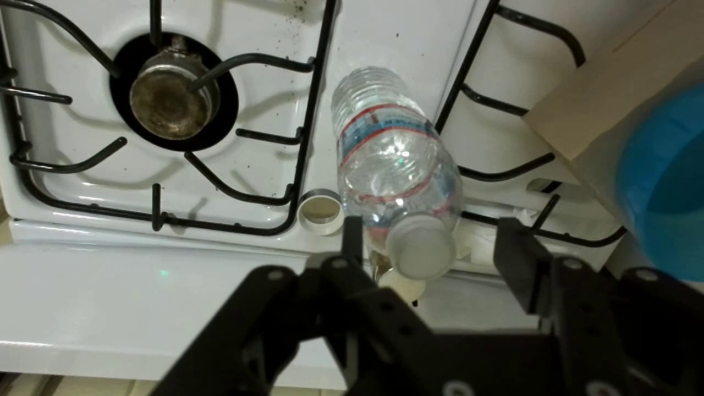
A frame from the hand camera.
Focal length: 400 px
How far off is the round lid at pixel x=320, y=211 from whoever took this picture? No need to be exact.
38 centimetres

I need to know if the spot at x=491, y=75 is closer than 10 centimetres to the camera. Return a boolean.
false

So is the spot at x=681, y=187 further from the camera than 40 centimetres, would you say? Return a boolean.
false

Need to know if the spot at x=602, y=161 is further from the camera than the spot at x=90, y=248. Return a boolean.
false

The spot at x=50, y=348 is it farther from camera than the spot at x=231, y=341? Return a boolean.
true

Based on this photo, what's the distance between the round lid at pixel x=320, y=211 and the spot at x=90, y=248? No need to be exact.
21 centimetres

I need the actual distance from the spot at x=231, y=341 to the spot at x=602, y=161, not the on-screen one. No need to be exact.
24 centimetres

